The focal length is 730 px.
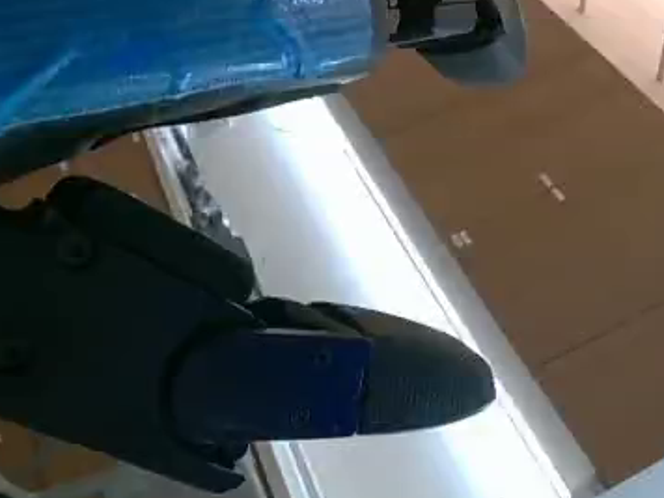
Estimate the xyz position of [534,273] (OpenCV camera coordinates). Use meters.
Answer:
(0.607, 0.072, 2.163)

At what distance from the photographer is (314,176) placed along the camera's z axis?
2747mm

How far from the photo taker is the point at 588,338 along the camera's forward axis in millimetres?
2007

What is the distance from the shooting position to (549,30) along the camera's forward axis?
107.27 inches

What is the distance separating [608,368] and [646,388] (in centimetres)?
10.7

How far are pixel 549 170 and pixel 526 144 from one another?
0.135 metres

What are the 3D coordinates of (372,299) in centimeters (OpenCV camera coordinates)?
(13.2, 16.0, 236.9)

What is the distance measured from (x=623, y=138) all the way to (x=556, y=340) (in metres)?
0.788

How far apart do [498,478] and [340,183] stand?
1.211 metres

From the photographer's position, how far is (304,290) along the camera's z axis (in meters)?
2.439

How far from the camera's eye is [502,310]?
6.968 feet

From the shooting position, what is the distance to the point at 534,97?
2.546 metres

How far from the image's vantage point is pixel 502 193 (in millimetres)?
2349

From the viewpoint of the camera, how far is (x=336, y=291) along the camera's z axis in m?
2.410

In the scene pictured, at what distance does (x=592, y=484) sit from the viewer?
1.815 metres

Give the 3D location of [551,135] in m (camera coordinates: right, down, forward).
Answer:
(0.750, -0.388, 2.439)
